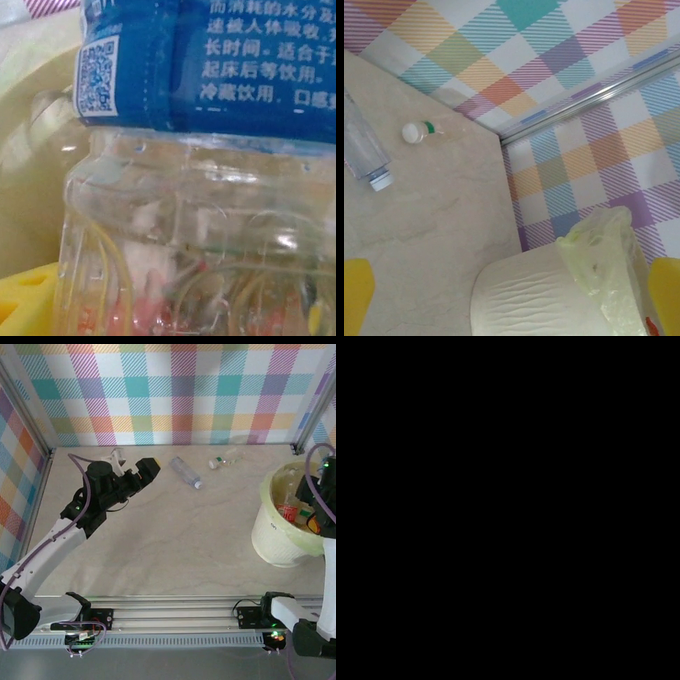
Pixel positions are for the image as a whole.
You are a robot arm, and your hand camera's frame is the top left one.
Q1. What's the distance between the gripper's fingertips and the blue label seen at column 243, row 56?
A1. 6.1 cm.

